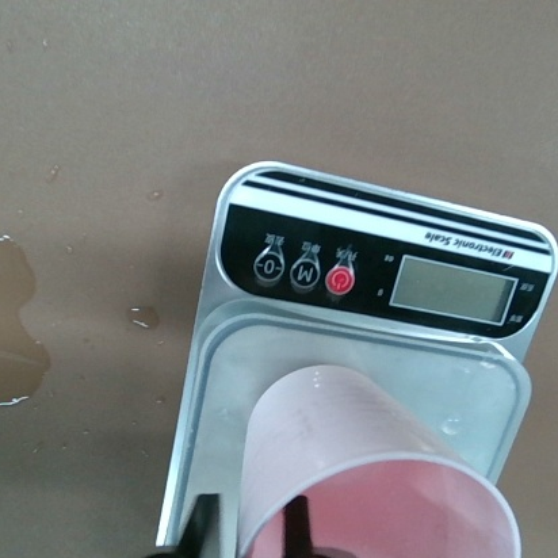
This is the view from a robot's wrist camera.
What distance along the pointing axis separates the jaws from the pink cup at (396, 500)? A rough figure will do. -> 0.04 metres
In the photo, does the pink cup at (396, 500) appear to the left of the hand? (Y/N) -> N
